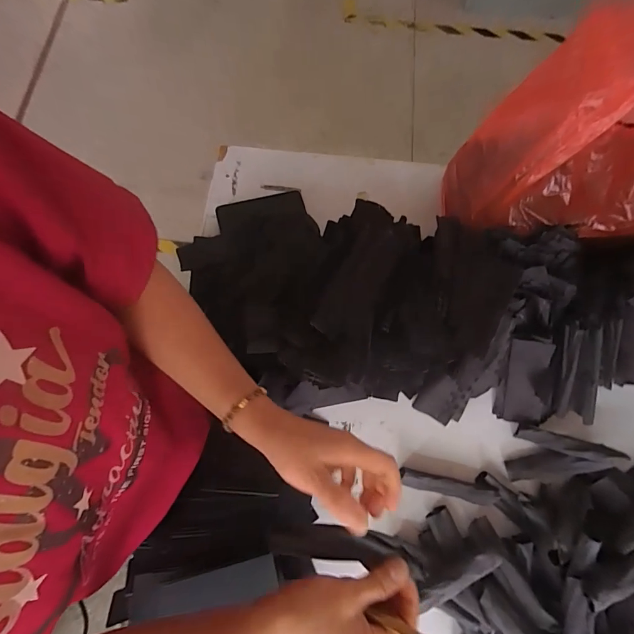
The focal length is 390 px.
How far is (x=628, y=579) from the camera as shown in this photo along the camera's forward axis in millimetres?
491

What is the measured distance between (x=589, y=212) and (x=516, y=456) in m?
0.410

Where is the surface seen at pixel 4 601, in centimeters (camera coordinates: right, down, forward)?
(-18.2, 16.6, 23.8)

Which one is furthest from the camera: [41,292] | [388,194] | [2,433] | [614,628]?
[388,194]

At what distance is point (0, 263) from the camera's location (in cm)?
22.6

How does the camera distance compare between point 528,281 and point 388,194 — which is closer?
point 528,281

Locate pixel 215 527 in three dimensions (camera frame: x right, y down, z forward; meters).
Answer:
(-0.139, 0.290, 0.549)

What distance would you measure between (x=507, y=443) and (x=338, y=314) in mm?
374

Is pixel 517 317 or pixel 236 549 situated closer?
pixel 236 549

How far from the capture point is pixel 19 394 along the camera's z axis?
0.233m

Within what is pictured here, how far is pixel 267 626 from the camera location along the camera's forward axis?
32.1cm

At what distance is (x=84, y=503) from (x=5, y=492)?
69 millimetres

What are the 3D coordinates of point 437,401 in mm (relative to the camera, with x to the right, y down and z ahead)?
(202, 139, 638)

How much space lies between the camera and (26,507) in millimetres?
242

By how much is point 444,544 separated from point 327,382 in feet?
1.016

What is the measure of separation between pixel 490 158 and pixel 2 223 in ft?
2.217

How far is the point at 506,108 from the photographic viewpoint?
1.901ft

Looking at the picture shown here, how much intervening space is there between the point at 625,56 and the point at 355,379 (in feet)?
1.739

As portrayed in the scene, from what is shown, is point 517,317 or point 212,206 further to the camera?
point 212,206

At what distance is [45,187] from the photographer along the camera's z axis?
0.264 meters

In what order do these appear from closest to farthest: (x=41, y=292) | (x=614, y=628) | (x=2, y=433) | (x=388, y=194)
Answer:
(x=2, y=433) → (x=41, y=292) → (x=614, y=628) → (x=388, y=194)

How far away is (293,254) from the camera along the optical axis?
2.007 ft

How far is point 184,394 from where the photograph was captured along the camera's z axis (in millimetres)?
446
